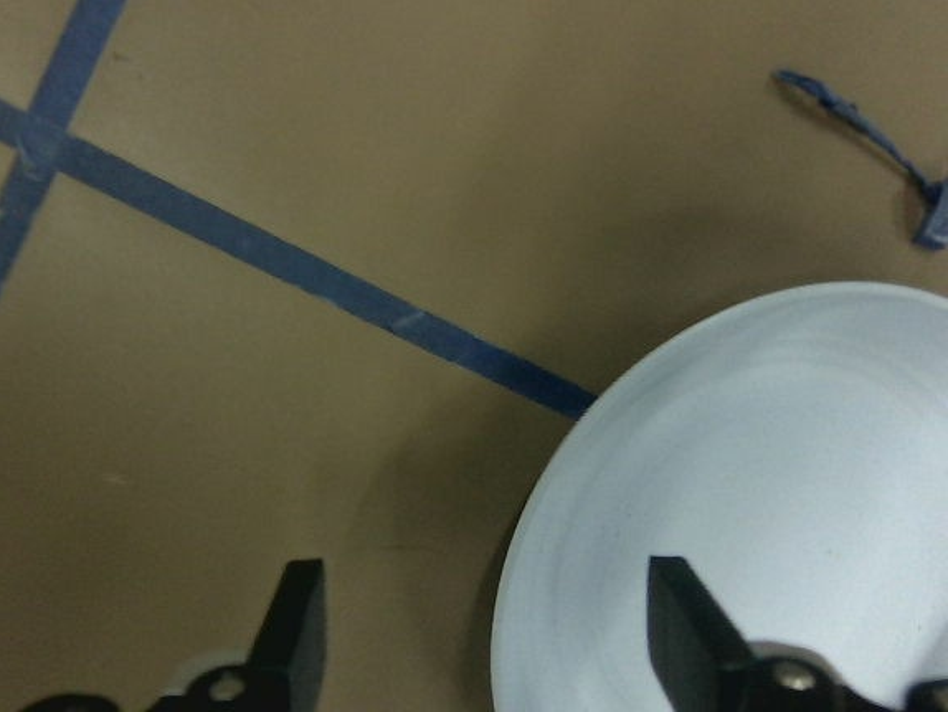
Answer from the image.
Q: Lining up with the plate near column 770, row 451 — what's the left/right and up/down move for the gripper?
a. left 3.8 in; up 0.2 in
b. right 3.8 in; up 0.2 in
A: b
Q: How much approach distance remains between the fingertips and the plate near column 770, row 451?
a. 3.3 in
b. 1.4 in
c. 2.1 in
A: a
